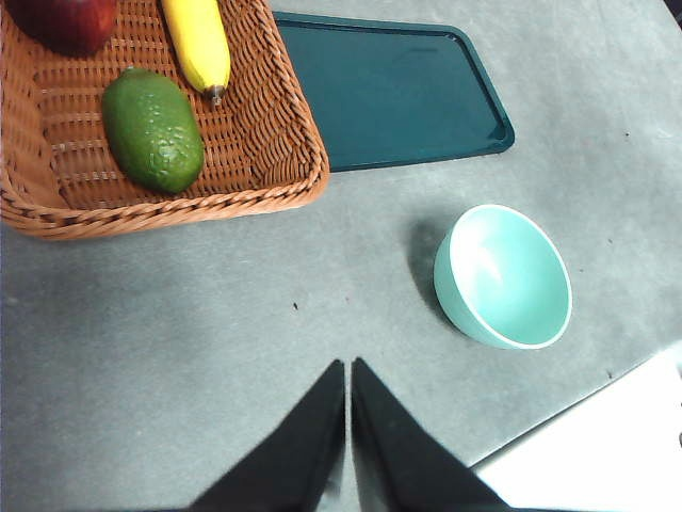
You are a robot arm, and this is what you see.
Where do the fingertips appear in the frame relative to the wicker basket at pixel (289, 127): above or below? Below.
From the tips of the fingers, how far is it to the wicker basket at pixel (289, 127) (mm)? Roughly 257mm.
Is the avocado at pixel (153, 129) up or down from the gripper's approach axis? Up.
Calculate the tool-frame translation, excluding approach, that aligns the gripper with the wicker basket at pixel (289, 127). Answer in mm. 44mm to the left and 37mm up.
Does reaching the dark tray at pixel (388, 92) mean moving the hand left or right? Right.
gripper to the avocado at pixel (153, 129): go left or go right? Left.
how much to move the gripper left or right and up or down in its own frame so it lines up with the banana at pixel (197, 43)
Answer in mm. 108mm to the left and 92mm up.
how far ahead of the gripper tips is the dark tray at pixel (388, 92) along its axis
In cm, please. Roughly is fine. Roughly 40cm.
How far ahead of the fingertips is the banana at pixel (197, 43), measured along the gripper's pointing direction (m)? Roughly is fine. Roughly 0.27m.
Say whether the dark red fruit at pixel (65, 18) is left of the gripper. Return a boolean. True
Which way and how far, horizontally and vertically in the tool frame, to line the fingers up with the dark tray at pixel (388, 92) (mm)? 38mm to the right and 56mm up.
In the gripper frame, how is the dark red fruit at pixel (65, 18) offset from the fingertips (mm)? 176mm to the left, 104mm up and 227mm forward.
